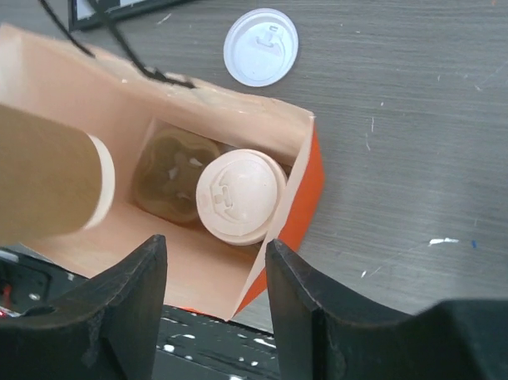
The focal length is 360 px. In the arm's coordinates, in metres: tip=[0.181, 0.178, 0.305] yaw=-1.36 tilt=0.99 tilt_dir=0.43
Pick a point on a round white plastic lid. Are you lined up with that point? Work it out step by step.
Round white plastic lid: at (262, 36)
Where the gripper would land if lowered vertically: (296, 238)
Offset right in the image ≈ -0.035 m
Offset up in the image ≈ 0.248 m
Image right, in the arm's axes = (cos(yaw), sin(yaw)) = (cos(-1.36), sin(-1.36)) = (0.209, -0.978)
Image up, in the arm's axes = (-sin(yaw), cos(yaw)) = (0.978, 0.209)
Move = offset right × image right + offset up × image up = -0.035 × (0.209, -0.978) + 0.248 × (0.978, 0.209) = (0.235, 0.086) m
New position = tip + move = (0.181, 0.178) + (0.235, 0.086) = (0.416, 0.264) m
Length of the move = √(0.235² + 0.086²) = 0.250 m
Lined up (within 0.02 m)? 0.250 ≥ 0.02, so no
